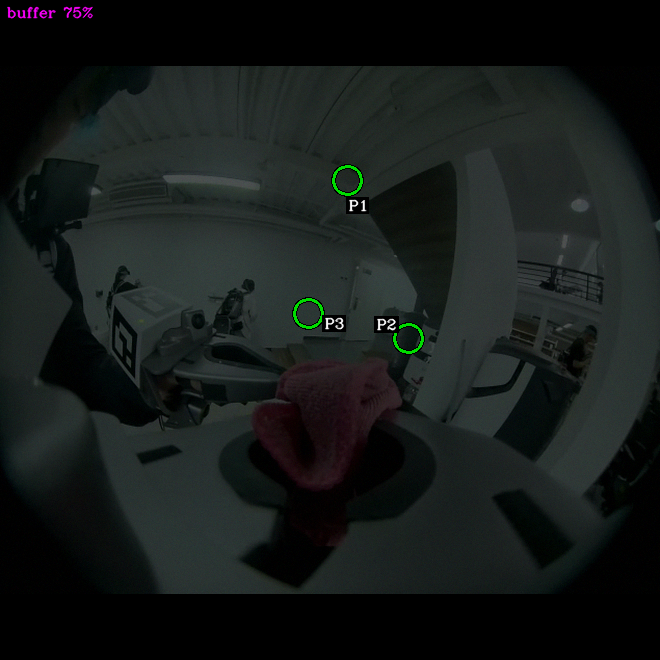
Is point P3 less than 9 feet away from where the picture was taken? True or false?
false
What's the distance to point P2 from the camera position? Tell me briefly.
Depth: 7 feet.
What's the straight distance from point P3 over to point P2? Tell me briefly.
I get 7 feet.
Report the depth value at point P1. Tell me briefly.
I'd say 5 feet.
